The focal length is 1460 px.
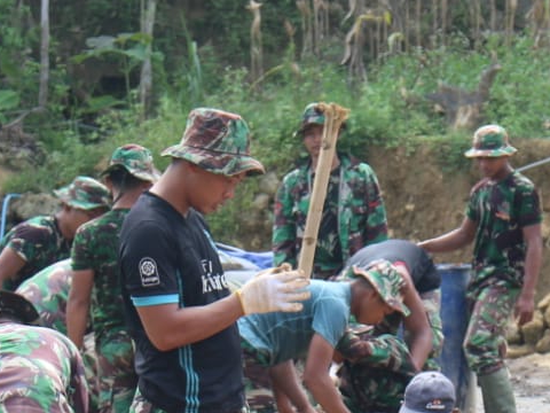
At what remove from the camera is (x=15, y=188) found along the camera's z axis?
15.9 m

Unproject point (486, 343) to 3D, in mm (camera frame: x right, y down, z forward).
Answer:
(1290, 836, 8843)

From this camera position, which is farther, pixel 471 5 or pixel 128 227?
pixel 471 5

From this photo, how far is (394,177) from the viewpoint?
14.6m

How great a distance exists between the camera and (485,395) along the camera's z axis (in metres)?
8.94

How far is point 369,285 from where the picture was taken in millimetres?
6432

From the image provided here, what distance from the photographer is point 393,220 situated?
1456 cm

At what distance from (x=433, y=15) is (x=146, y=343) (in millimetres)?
14110

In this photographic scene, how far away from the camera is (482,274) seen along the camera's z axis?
9.00m

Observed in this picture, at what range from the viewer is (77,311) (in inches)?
263

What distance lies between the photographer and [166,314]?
448 centimetres

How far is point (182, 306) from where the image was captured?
15.0ft

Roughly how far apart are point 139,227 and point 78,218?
10.5 ft

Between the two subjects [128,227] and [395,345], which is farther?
[395,345]

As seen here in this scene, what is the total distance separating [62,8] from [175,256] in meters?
16.0

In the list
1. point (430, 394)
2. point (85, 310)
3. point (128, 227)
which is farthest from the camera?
point (85, 310)

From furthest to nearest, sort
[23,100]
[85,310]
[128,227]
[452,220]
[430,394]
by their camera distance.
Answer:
[23,100]
[452,220]
[85,310]
[430,394]
[128,227]

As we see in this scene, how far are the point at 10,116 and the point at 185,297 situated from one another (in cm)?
1323

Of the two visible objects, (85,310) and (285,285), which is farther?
(85,310)

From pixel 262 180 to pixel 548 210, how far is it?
2.89 m

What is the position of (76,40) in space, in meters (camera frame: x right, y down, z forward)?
(-2.59, -2.17, 19.66)

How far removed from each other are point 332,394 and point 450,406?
0.71 metres

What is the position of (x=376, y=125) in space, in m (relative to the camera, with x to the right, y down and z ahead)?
(1.02, -0.81, 14.65)
